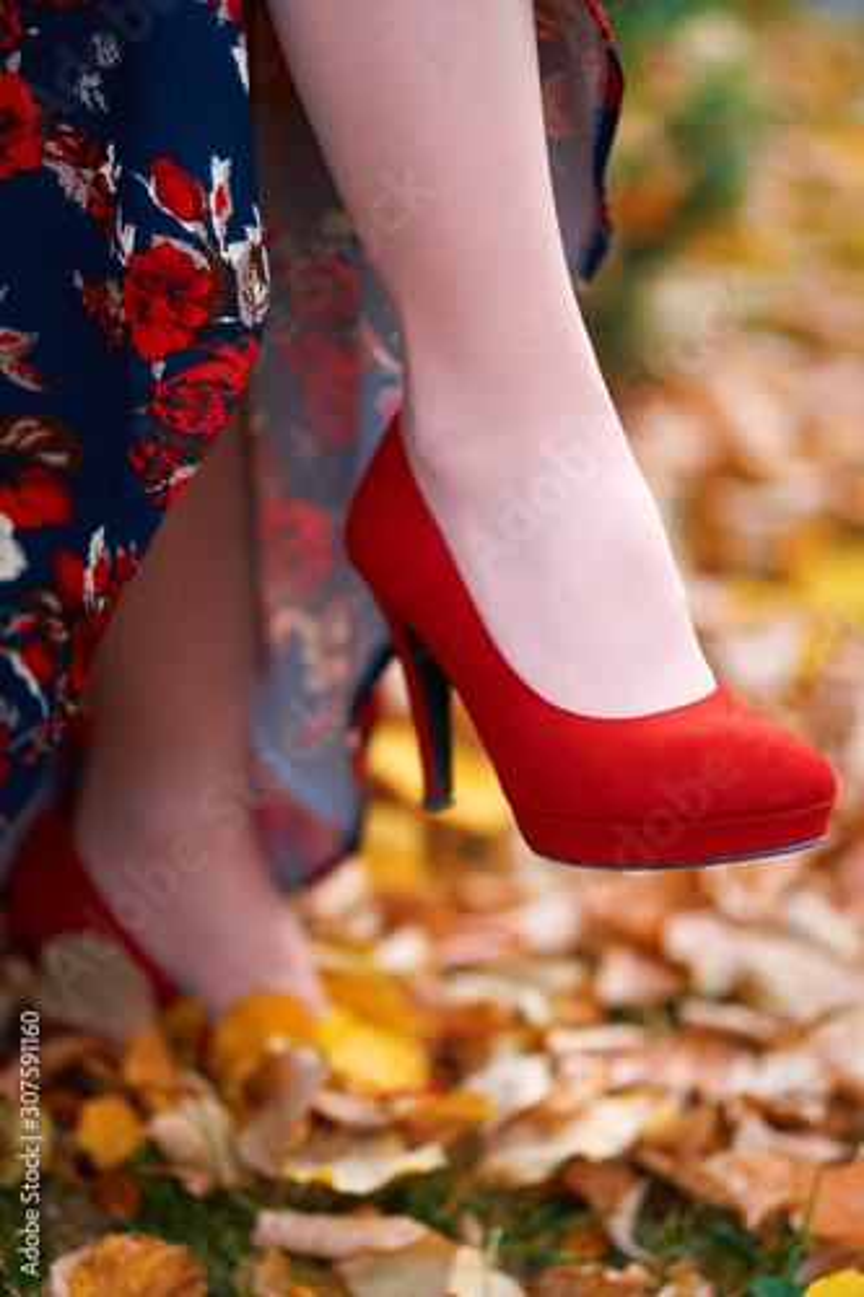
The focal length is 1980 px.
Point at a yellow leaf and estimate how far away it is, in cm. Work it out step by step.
Location: (359, 1160)
Endpoints: (284, 1163), (444, 1158)
Span in pixels = sqrt((444 - 284)^2 + (1163 - 1158)^2) = 160 px
Real span: about 6.1 cm
Distance from the camera = focal length * real span / span in pixels = 1980 * 6.1 / 160 = 75.5 cm
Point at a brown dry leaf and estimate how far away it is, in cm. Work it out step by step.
Location: (761, 966)
Endpoints: (668, 935), (857, 999)
Span in pixels = sqrt((857 - 668)^2 + (999 - 935)^2) = 200 px
Real span: about 9.2 cm
Distance from the camera = focal length * real span / span in pixels = 1980 * 9.2 / 200 = 91.1 cm
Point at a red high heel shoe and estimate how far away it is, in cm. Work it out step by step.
Location: (564, 750)
Endpoints: (346, 538), (771, 854)
Span in pixels = sqrt((771 - 346)^2 + (854 - 538)^2) = 530 px
Real span: about 18.4 cm
Distance from the camera = focal length * real span / span in pixels = 1980 * 18.4 / 530 = 68.7 cm
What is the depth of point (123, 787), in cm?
85.3
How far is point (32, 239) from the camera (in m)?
0.698
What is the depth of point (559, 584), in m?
0.709
